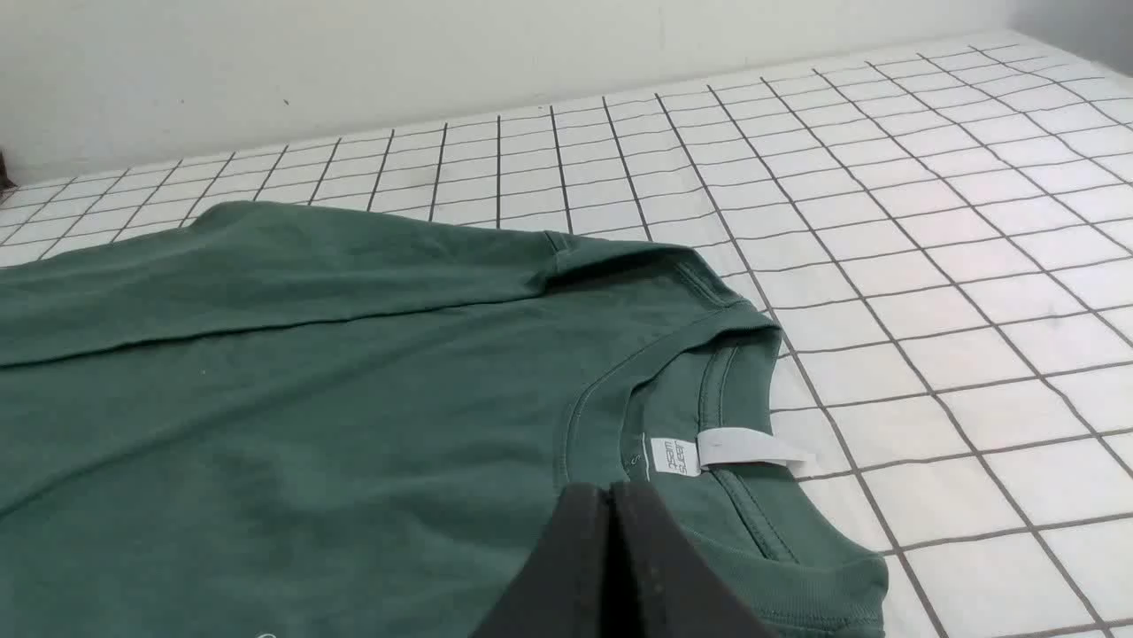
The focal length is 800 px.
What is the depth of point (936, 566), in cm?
26.4
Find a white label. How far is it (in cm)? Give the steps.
Position in the image: (674, 453)
Edges: (652, 453), (698, 460)
Size in the image = √((698 − 652)² + (460 − 453)²) = 47 px
Actual size ≈ 1.8 cm
Depth = focal length × actual size ÷ size in the image = 800 × 1.8 ÷ 47 = 30.6 cm
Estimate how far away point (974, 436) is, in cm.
30.9
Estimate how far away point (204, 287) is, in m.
0.441
